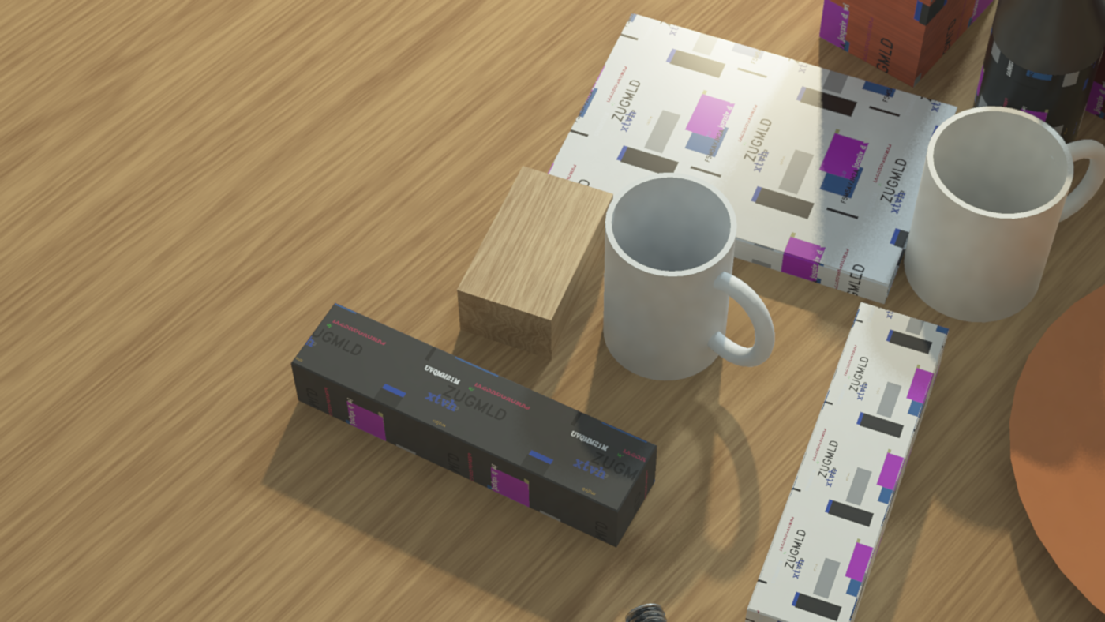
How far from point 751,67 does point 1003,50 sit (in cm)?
16.0

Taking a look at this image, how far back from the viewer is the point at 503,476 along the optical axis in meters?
1.044

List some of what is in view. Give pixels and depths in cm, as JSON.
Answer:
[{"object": "mug", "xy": [995, 177], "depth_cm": 113.2}]

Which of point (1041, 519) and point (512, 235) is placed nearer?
point (1041, 519)

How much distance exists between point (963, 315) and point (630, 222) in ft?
0.634

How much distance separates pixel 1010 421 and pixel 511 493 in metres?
0.259

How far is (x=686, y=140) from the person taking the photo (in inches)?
46.34

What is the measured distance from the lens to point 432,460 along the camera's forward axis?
1.070 metres

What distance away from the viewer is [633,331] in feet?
3.524

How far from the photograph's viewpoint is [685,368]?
1095 millimetres

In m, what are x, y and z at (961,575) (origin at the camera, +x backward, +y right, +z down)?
(-1.032, 0.206, 0.133)

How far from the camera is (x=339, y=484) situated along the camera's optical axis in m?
1.066

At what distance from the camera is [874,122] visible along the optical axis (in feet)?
3.884

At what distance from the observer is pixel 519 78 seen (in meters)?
1.229

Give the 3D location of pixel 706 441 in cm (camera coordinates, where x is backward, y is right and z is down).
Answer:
(-108.0, 8.1, 6.9)

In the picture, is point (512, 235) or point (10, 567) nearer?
point (10, 567)

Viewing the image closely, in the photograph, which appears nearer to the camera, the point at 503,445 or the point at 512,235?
the point at 503,445

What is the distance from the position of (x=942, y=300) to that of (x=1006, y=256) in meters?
0.054
